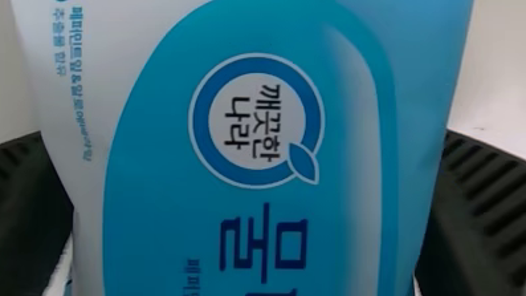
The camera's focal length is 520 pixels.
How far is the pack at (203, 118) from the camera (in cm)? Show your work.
Actual size ≈ 6.0 cm
Edges: (39, 116), (446, 121)
Apparent size = √((446 - 39)² + (121 - 116)²) = 407 px
Distance from the camera = focal length × actual size / apparent size = 520 × 6.0 / 407 = 7.7 cm
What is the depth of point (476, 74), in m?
0.139
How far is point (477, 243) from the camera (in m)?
0.076
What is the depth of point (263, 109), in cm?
7.3
